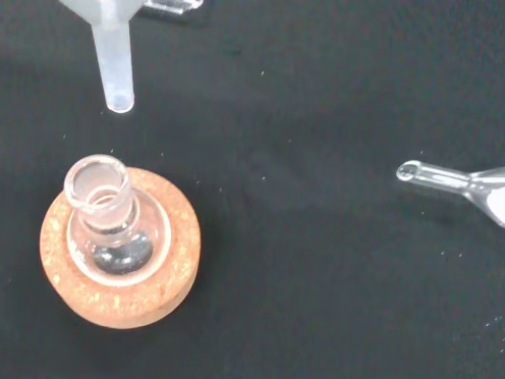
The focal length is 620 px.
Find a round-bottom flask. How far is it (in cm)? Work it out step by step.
Location: (119, 226)
Edge pixels: (68, 223), (167, 217)
Size in the image = √((167 - 68)² + (223 - 217)²) = 99 px
Physical size ≈ 4.7 cm
Distance from the camera = focal length · physical size / size in the image = 620 · 4.7 / 99 = 29.4 cm
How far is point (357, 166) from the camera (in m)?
0.35
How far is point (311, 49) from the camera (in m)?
0.38
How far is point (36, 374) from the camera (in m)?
0.31
